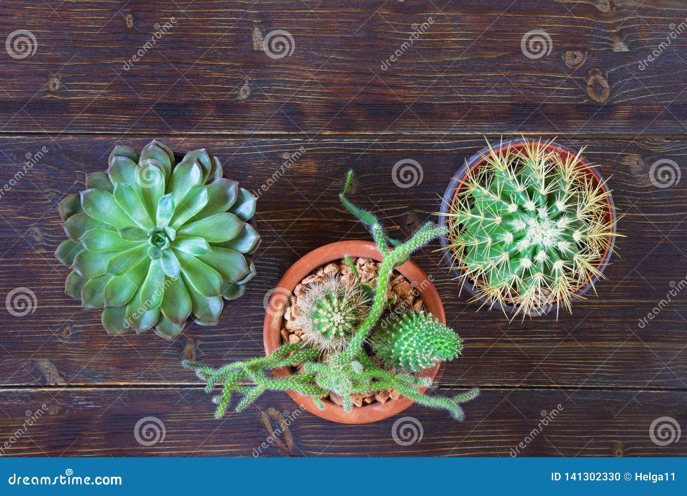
I need the width of the terracotta pot at (288, 289). Round it. Don't use digits. Answer: Twelve centimetres
Is the breadth of the green rosette succulent smaller than 6 centimetres? Answer: No
how far is the green rosette succulent at (158, 240) from the pointed succulent leaf at (214, 227) in real life
Round it. Don't use digits. Answer: Four centimetres
Camera distance of the green rosette succulent? Round it. Don't use digits. Answer: Forty-one centimetres
